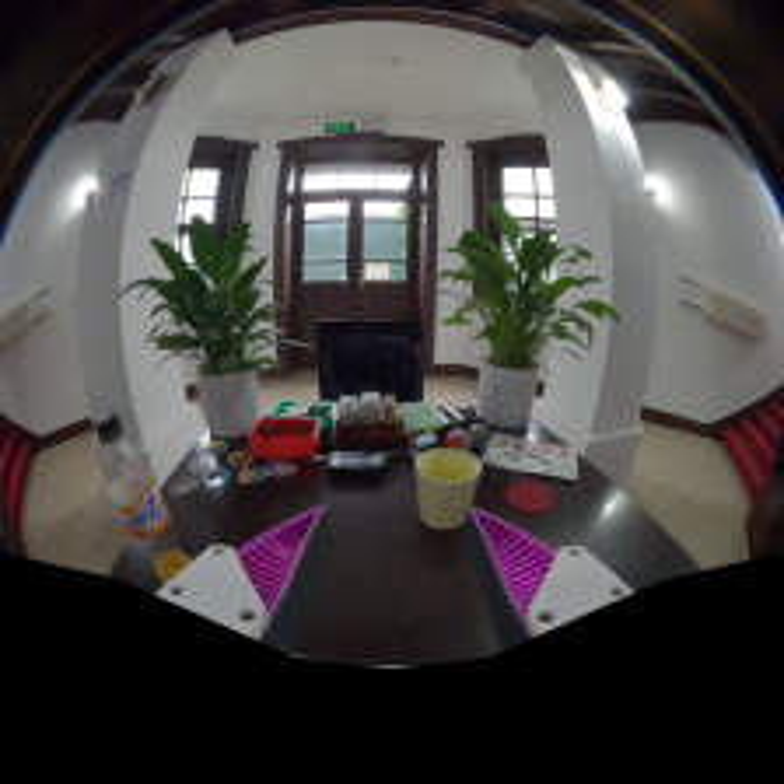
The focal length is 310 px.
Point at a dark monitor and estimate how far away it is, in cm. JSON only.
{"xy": [369, 362], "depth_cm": 114.6}
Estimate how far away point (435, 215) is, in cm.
311.7
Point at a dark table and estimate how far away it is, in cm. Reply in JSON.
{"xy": [369, 579], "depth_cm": 32.7}
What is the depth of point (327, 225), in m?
3.460
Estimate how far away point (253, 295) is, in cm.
53.4
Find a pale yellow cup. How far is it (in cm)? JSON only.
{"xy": [446, 488], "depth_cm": 38.0}
